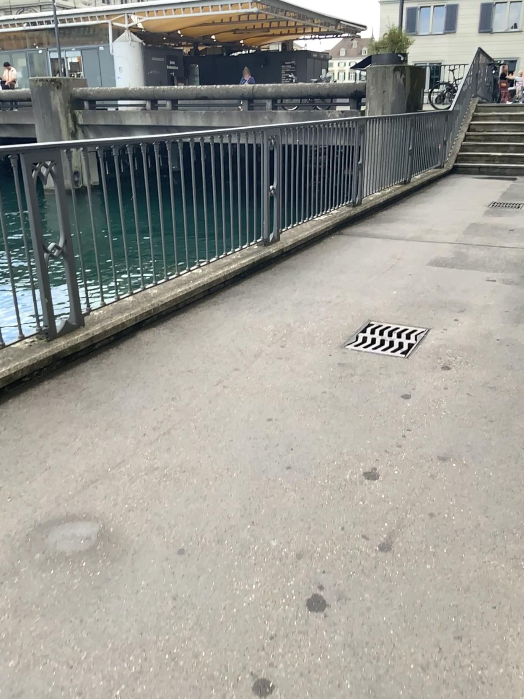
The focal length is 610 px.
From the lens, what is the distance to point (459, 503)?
2155 mm

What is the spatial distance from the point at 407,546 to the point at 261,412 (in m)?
1.05

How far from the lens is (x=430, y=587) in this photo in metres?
1.79

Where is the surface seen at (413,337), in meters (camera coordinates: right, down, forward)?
(0.92, -0.07, 3.73)

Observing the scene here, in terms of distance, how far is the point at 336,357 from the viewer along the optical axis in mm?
3446

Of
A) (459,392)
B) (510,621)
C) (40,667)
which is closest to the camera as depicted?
(40,667)

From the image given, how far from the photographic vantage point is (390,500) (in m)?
2.18

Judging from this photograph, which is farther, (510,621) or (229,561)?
(229,561)

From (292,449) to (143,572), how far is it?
86cm

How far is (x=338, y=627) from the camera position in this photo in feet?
5.45

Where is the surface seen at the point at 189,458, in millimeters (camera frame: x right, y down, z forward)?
(-290, 434, 2462)

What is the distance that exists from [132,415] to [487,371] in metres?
1.84

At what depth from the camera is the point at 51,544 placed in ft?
6.51

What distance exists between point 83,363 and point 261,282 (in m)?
1.87

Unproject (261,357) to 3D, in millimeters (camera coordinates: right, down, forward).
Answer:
(-4, 45, 3441)

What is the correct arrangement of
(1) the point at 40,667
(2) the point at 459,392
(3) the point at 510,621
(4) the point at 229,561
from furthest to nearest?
(2) the point at 459,392 → (4) the point at 229,561 → (3) the point at 510,621 → (1) the point at 40,667

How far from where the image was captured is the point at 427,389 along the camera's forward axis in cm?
305

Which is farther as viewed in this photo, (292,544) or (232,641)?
(292,544)

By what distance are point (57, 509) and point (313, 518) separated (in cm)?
89

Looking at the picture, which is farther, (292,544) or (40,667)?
(292,544)

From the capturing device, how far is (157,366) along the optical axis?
3.34 meters

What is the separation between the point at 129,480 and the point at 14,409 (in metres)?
0.90

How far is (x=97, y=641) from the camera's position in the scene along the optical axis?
1627mm
